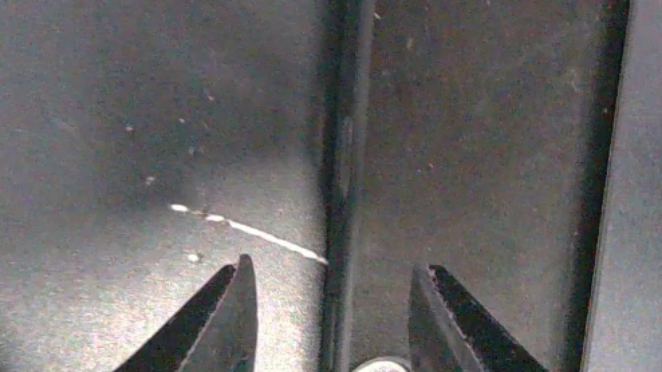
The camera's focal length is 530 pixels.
What's the forward offset of the black case at pixel (475, 161) from the fingertips along the tool axis (cm)? Answer in JSON.
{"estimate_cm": 4.7}
right shift needed to reach the black case at pixel (475, 161)? Answer in JSON.
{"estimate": true}
